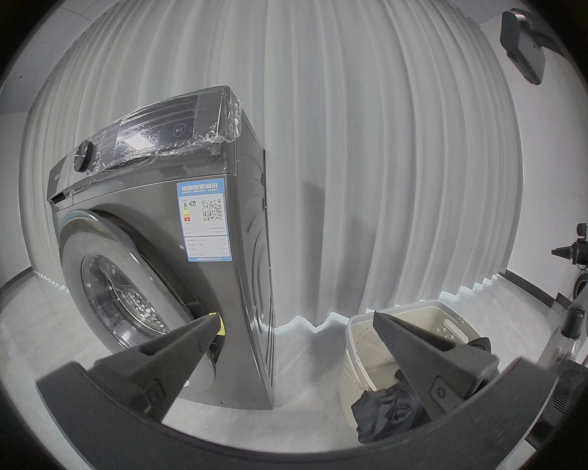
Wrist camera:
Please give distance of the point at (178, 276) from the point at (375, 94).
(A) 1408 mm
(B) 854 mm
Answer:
(B)
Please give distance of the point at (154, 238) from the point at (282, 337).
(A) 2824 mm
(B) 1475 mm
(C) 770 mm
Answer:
(C)
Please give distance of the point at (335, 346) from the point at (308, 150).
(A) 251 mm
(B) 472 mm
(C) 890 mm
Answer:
(C)
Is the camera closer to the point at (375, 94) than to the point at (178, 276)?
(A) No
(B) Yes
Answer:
(A)
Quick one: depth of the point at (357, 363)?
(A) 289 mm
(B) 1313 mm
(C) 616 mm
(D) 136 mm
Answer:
(A)
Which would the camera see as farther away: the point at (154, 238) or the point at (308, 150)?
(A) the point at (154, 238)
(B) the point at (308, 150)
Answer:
(B)
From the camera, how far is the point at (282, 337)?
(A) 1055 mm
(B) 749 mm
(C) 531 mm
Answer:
(B)
